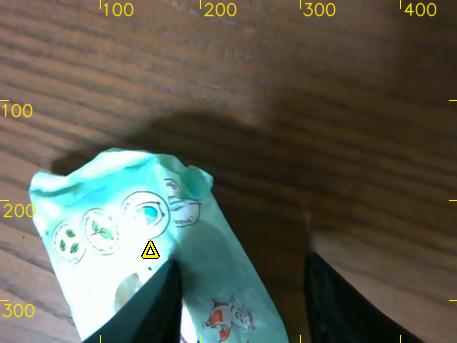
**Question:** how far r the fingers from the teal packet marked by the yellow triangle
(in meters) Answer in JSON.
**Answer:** {"answer_m": 0.027}

